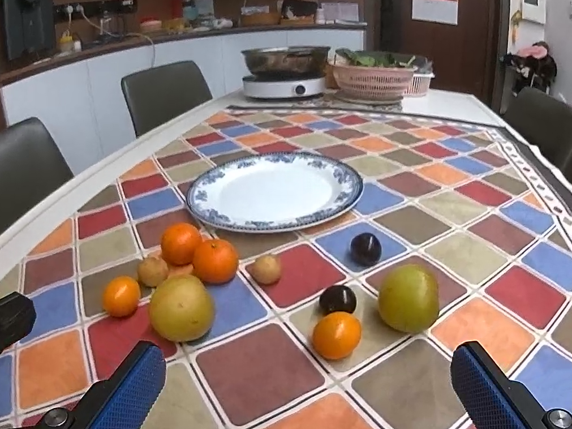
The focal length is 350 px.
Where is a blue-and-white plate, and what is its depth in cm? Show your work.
Position in the image: (282, 191)
Endpoints: (188, 205), (362, 179)
Apparent size = √((362 − 188)² + (205 − 179)²) = 176 px
Physical size ≈ 21.5 cm
Distance = focal length × physical size / apparent size = 350 × 21.5 / 176 = 42.8 cm
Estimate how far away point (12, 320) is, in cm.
9.4
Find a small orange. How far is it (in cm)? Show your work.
Position in the image: (338, 331)
Endpoints: (320, 355), (352, 315)
Apparent size = √((352 − 320)² + (355 − 315)²) = 51 px
Physical size ≈ 3.4 cm
Distance = focal length × physical size / apparent size = 350 × 3.4 / 51 = 23.3 cm
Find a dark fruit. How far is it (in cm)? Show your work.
Position in the image: (338, 298)
Endpoints: (319, 299), (356, 299)
Apparent size = 356 − 319 = 37 px
Physical size ≈ 2.7 cm
Distance = focal length × physical size / apparent size = 350 × 2.7 / 37 = 25.5 cm
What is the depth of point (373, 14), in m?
1.93
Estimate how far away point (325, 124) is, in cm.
70.5
